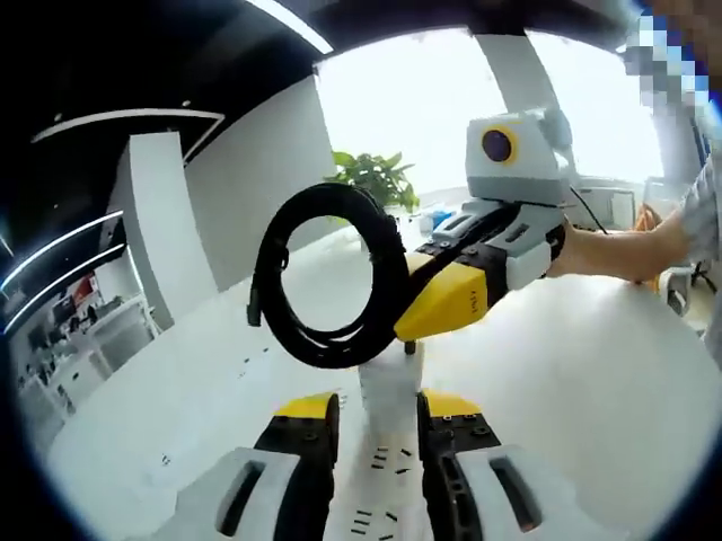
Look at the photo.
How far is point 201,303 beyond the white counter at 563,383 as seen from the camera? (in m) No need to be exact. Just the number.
1.93
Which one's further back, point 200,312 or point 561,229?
point 200,312
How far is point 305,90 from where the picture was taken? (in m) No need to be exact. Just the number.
1.79
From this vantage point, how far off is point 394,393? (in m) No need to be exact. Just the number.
0.13
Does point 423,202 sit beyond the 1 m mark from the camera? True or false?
true
